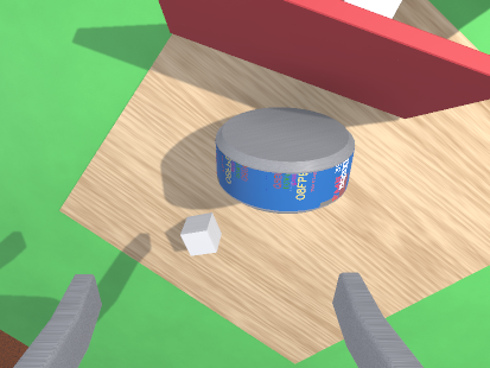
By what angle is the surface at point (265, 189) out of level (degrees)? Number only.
11

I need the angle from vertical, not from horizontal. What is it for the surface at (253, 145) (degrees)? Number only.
0

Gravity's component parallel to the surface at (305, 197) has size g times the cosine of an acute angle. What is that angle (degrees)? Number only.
70

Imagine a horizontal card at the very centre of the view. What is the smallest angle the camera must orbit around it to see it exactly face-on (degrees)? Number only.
34

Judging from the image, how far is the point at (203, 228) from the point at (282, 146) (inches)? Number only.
5.0

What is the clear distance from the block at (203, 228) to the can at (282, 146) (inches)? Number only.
2.8

